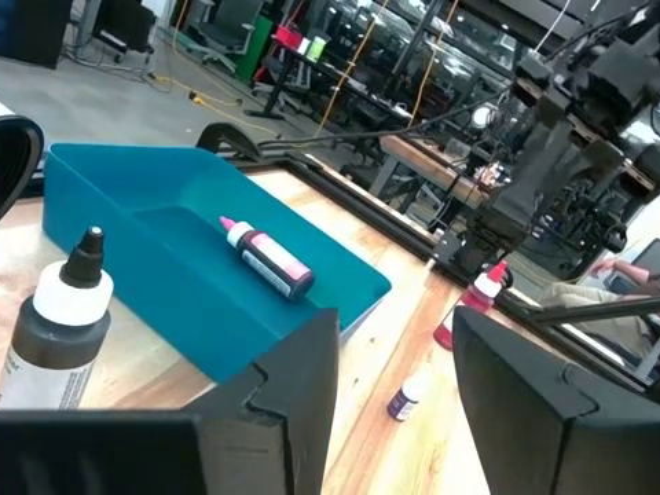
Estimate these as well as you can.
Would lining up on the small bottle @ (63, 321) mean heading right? no
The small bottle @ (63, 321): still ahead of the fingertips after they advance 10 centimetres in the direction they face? no
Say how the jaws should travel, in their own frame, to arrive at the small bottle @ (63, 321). left: 12.9 centimetres / down: 3.1 centimetres / forward: 6.1 centimetres
